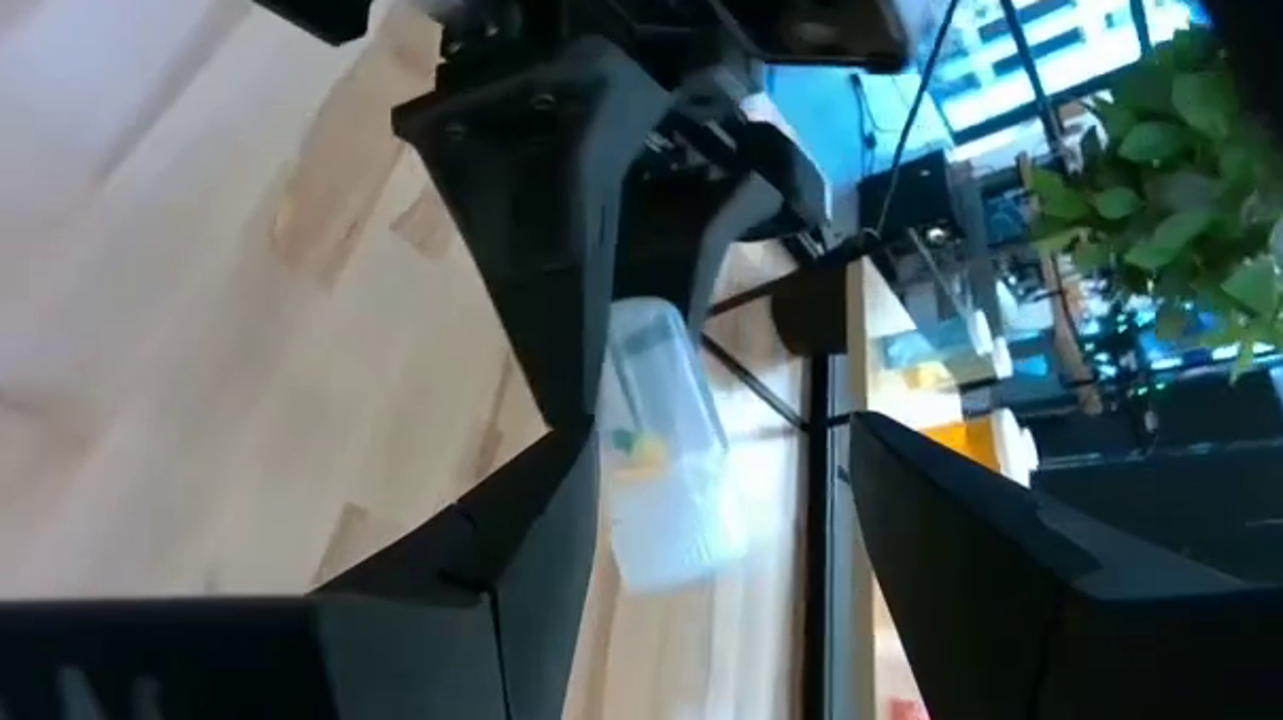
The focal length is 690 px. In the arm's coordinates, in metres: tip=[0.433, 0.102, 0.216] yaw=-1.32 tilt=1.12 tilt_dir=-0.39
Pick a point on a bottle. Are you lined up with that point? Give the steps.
Bottle: pixel (653, 442)
Where the gripper would land if lowered vertically: (198, 565)
Error right in the picture ≈ 0.020 m
Error up in the picture ≈ 0.013 m
Picture right, in the arm's axes = (cos(yaw), sin(yaw)) = (cos(-1.32), sin(-1.32)) = (0.248, -0.969)
Picture up, in the arm's axes = (-sin(yaw), cos(yaw)) = (0.969, 0.248)
Move = error right · picture right + error up · picture up = 0.020 · (0.248, -0.969) + 0.013 · (0.969, 0.248) = (0.018, -0.016) m
Target = tip + move = (0.433, 0.102) + (0.018, -0.016) = (0.451, 0.086) m
Distance to move = √(0.018² + (-0.016)²) = 0.024 m
Lined up (within 0.02 m)? 0.024 ≥ 0.02, so no
